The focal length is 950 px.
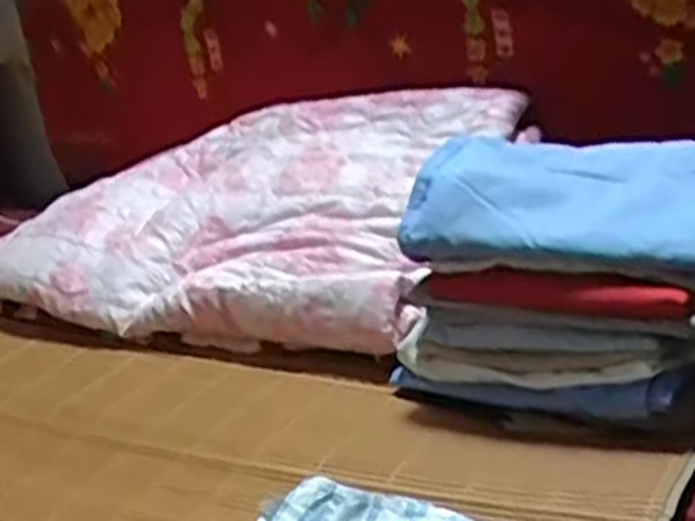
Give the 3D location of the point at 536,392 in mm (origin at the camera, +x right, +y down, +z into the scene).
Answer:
(161, 112, 813)

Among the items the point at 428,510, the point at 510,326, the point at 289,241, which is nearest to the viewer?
the point at 428,510

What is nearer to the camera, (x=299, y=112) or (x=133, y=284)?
(x=133, y=284)

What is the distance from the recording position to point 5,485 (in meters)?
0.89

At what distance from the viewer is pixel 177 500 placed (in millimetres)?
811

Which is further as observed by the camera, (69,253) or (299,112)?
(299,112)

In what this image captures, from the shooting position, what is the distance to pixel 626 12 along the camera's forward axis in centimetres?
104.9

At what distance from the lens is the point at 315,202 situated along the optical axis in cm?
116.8

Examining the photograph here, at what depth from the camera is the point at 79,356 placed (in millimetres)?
1080

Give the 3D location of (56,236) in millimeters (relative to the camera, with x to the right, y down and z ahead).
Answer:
(-378, -31, 1225)

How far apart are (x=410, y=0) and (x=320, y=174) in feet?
0.87

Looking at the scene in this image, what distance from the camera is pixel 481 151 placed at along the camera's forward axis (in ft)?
3.02

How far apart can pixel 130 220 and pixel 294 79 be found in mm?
317

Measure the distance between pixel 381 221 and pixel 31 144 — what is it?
91.5cm

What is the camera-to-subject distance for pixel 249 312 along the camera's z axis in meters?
1.04

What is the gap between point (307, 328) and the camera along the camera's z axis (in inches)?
39.26

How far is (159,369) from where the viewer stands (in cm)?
102.9

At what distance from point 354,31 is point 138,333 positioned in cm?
50.6

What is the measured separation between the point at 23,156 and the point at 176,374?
90.0 cm

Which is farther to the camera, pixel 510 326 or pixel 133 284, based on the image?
pixel 133 284

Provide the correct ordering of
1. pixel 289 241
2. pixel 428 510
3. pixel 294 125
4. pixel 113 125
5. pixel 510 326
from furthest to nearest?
1. pixel 113 125
2. pixel 294 125
3. pixel 289 241
4. pixel 510 326
5. pixel 428 510

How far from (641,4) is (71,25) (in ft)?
2.88

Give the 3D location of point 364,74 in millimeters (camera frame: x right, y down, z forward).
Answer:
(24, -257, 1316)
